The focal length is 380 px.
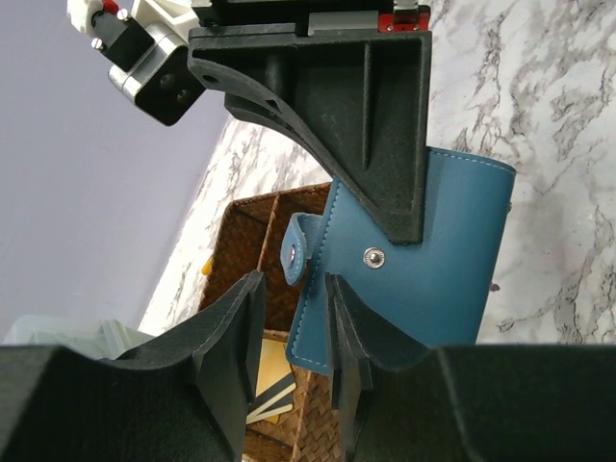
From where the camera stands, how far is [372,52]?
0.482 ft

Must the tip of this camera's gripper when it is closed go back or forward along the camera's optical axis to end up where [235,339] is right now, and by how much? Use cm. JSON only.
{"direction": "back", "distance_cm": 4.5}

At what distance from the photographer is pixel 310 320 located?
15.8 centimetres

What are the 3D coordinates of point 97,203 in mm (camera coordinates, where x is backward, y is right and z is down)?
(-622, -355, -53)

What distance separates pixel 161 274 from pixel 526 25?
0.67 meters

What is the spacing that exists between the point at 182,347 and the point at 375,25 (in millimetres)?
140

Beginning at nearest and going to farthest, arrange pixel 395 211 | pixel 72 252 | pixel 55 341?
pixel 395 211
pixel 55 341
pixel 72 252

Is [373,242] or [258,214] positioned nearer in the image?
[373,242]

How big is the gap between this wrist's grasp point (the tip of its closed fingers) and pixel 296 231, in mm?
23

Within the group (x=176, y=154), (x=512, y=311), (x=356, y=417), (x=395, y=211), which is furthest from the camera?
(x=176, y=154)

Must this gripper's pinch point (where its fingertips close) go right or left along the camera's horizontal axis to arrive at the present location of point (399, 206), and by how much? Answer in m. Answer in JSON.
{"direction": "right", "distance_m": 0.043}

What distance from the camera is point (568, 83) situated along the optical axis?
13.20 inches

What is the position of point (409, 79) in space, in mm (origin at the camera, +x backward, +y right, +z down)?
(-153, 40, -64)

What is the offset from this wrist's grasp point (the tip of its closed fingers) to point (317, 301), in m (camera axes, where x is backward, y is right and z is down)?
(-0.011, 0.009, 0.009)

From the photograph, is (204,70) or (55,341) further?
(55,341)

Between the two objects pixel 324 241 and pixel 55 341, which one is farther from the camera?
pixel 55 341

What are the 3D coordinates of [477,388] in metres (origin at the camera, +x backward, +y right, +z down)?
(-0.031, 0.014, 0.013)

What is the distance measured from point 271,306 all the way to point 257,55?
295 mm

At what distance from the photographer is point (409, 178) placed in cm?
15.3

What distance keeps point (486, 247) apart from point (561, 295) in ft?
0.58

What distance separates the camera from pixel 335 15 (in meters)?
0.15

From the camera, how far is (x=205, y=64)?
0.509ft

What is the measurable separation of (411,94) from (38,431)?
0.508 feet

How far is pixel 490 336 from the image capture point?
11.96 inches

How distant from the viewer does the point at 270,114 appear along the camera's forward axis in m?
0.19

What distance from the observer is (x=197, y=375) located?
2.80 inches

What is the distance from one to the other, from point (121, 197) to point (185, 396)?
0.67 metres
